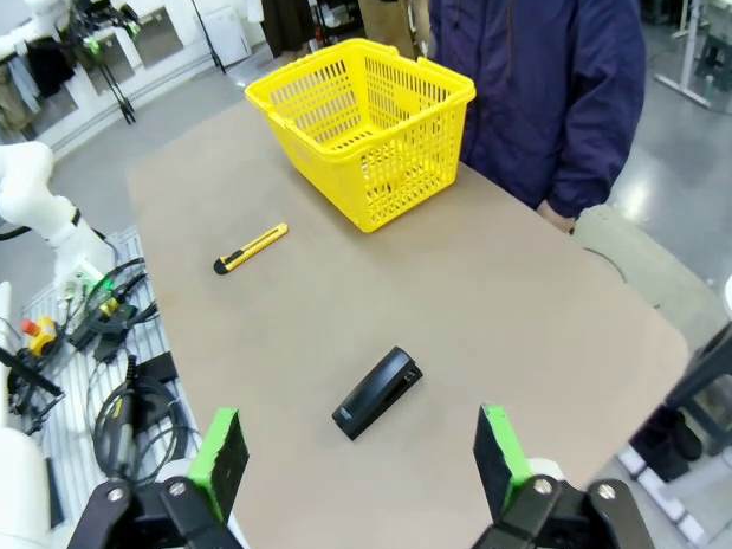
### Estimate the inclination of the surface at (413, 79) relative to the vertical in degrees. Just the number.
3

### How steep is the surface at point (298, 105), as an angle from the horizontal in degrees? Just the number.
84

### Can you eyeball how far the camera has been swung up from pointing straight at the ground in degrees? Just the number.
40

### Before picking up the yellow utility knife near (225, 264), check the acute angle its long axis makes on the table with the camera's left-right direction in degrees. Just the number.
34

